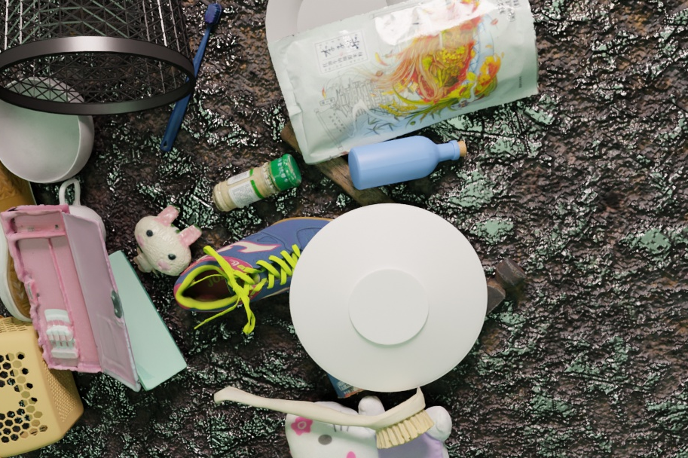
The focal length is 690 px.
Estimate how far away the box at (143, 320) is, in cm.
95.9
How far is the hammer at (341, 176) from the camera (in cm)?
82.8
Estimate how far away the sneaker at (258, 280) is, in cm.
85.3
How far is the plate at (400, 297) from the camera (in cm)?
80.0
